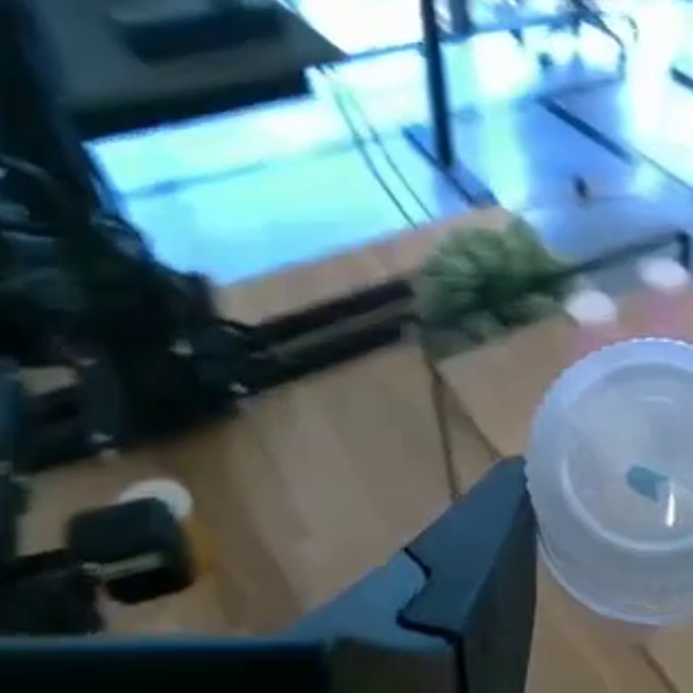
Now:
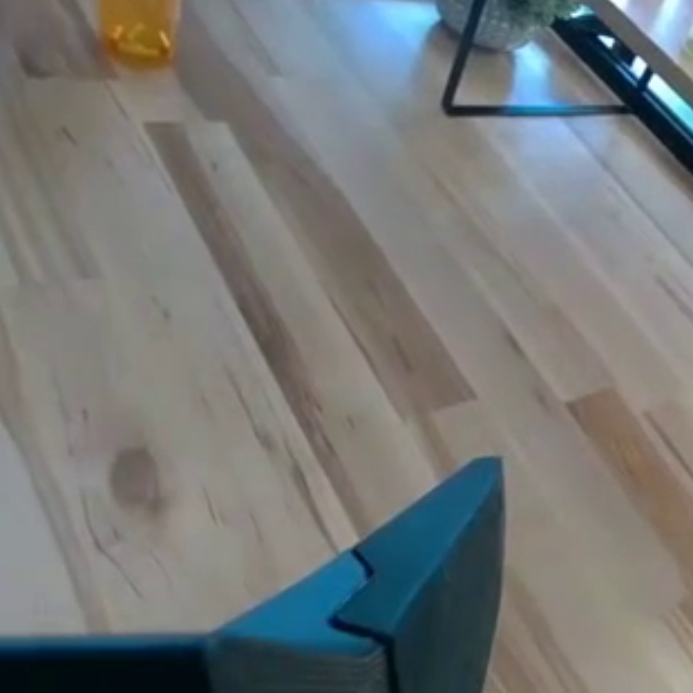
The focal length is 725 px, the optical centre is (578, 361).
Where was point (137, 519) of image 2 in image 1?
out of view
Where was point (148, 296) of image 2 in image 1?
out of view
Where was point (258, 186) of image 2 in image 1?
out of view
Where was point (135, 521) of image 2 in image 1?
out of view
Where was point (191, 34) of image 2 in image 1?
[230, 521]
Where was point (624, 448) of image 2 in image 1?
out of view
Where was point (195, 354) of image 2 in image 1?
out of view
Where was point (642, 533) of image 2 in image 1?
out of view
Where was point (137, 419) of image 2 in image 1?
out of view
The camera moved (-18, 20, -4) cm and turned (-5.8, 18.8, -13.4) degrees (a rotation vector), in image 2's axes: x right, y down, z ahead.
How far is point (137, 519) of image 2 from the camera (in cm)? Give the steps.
Match in image 1: out of view, so can't triangulate
Estimated depth ≈ 26.3 cm
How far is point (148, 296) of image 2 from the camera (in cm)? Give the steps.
Match in image 1: out of view, so can't triangulate
Estimated depth ≈ 32.6 cm
